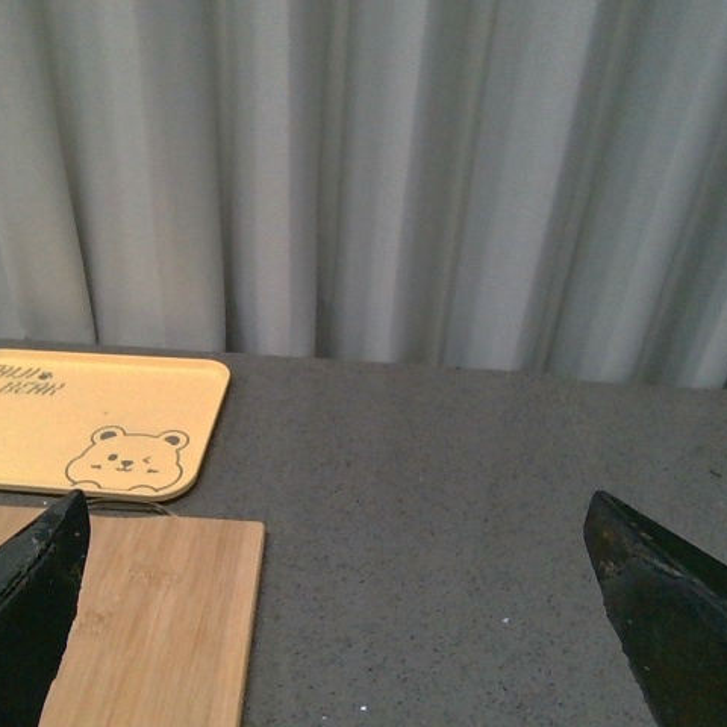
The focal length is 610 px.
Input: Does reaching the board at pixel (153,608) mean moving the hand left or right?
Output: left
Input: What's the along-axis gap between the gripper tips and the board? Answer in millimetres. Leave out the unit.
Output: 191
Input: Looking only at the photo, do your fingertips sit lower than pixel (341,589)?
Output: no
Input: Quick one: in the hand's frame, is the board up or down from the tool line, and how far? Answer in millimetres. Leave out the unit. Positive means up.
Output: -268
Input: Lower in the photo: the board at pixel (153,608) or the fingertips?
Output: the board at pixel (153,608)
